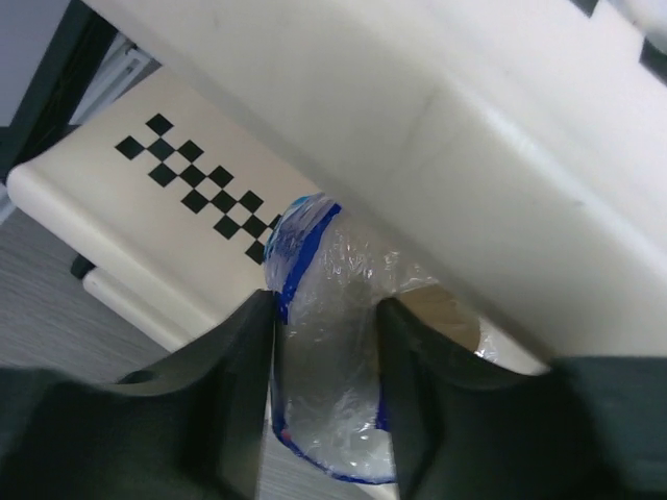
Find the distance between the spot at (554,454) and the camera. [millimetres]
36

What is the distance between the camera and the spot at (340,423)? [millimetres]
134

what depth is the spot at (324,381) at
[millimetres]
132

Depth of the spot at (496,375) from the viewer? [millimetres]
73

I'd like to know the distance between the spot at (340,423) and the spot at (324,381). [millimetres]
16

